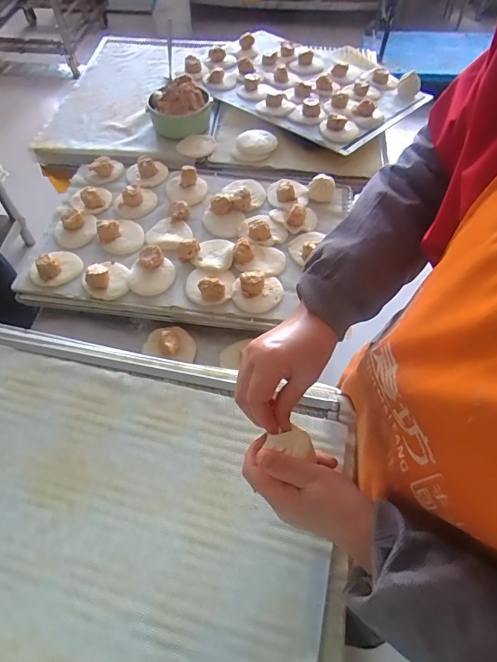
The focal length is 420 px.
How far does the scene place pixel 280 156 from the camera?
3.135 ft

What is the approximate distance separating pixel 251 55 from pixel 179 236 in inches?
28.81

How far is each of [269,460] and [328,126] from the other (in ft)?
2.75

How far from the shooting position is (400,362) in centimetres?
31.8

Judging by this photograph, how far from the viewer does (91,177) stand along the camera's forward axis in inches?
36.59

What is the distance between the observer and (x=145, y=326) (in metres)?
0.76

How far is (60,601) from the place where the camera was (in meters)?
0.44

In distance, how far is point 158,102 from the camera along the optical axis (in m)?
0.99

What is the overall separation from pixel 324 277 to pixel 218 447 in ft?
0.86

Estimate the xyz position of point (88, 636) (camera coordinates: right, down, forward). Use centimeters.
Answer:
(-16.6, 31.8, 41.9)

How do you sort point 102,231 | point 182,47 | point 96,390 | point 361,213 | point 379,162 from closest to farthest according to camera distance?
point 361,213, point 96,390, point 102,231, point 379,162, point 182,47

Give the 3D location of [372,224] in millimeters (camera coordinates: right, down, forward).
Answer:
(120, -103, 406)

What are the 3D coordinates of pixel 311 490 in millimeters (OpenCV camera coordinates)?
(53, 135, 348)

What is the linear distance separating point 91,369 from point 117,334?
0.17 metres

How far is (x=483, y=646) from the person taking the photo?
268mm

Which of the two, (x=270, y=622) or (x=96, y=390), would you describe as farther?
(x=96, y=390)

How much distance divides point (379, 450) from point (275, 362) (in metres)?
0.14

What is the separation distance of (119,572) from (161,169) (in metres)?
0.81

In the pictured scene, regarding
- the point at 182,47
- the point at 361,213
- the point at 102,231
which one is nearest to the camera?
the point at 361,213

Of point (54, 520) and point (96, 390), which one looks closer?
point (54, 520)

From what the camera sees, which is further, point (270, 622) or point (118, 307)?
point (118, 307)

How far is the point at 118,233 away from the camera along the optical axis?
2.682 ft

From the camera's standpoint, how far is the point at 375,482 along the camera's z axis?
1.346ft
